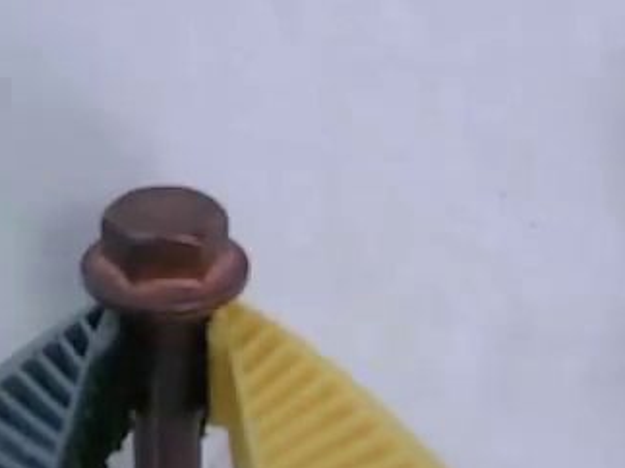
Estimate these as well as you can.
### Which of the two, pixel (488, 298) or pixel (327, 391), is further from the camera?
pixel (488, 298)

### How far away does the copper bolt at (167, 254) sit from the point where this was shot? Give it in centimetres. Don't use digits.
eleven centimetres

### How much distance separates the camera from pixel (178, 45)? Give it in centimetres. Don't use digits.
thirteen centimetres

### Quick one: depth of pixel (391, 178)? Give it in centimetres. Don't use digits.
fourteen centimetres

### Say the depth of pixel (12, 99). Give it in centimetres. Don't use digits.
fourteen centimetres

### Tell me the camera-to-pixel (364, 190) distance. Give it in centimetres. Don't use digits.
fourteen centimetres

